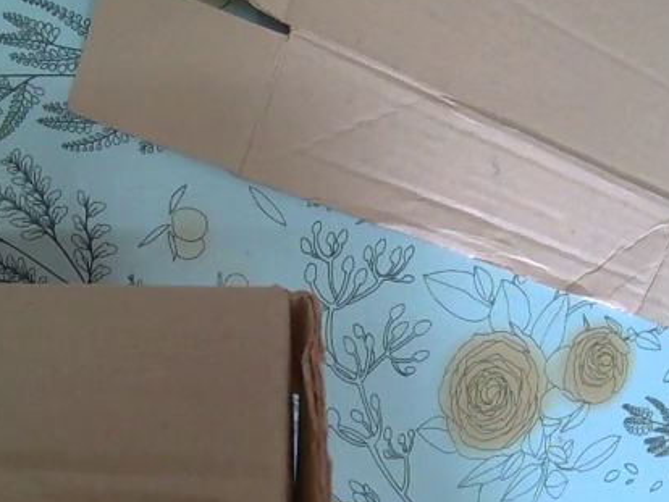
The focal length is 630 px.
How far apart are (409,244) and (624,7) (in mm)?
95

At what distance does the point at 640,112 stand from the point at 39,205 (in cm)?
17.7

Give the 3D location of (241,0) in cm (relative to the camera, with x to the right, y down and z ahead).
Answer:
(-2.3, -6.2, 16.0)

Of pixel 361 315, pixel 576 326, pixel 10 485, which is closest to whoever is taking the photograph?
pixel 10 485

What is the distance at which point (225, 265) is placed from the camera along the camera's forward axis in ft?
0.544

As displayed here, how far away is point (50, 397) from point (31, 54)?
0.112m

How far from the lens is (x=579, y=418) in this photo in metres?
0.213

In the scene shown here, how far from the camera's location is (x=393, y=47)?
0.169m

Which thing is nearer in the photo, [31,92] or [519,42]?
[31,92]

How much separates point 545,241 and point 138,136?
0.410ft

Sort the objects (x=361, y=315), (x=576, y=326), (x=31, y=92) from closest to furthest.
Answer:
(x=31, y=92) → (x=361, y=315) → (x=576, y=326)

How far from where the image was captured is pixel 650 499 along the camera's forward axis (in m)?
0.226

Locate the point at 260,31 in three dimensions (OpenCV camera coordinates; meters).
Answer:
(-0.018, -0.053, 0.157)

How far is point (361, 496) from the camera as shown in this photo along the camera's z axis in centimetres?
18.2

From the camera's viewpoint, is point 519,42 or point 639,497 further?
point 639,497

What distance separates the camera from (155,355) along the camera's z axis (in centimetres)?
6.9

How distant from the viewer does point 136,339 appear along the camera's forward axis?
7.0cm

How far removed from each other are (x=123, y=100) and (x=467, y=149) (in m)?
0.094

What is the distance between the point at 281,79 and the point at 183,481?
12.0 cm

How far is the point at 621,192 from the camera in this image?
20.5cm

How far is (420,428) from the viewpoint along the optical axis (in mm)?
190

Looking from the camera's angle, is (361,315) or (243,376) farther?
(361,315)

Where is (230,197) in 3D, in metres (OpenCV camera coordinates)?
(-0.028, -0.014, 0.166)
